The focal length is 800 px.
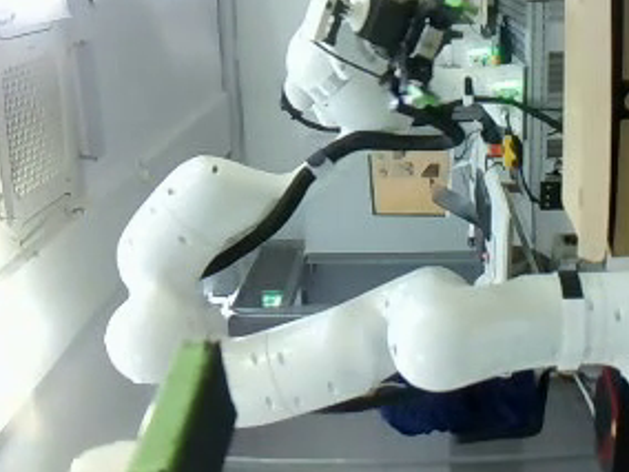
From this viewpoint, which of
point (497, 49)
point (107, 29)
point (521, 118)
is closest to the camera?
point (521, 118)

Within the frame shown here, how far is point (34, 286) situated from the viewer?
122.86 inches

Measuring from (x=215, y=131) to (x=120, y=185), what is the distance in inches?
68.93

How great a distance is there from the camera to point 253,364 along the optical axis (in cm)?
89.7

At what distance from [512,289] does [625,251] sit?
322 mm

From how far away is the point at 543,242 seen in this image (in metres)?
2.635

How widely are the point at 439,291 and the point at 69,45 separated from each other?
9.757 ft

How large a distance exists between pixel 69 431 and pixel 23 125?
4.237ft

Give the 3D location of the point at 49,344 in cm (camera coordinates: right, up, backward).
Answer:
(-111.1, -47.0, -322.5)

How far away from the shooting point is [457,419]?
2.927 m

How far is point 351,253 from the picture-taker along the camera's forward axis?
17.821 feet

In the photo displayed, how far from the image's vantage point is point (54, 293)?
10.805 feet

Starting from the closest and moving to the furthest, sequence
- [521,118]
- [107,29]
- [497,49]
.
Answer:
1. [521,118]
2. [497,49]
3. [107,29]

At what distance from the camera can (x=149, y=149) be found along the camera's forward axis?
445.2cm

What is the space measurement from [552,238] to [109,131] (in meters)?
2.277

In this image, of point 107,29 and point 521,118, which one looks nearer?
point 521,118

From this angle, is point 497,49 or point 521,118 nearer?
point 521,118

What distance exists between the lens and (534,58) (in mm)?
2251

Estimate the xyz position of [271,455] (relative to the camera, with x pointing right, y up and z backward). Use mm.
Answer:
(-258, -1246, -4431)

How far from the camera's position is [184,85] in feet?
16.652

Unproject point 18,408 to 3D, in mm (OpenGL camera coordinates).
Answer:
(-1152, -688, -2934)

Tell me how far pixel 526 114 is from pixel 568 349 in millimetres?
1569
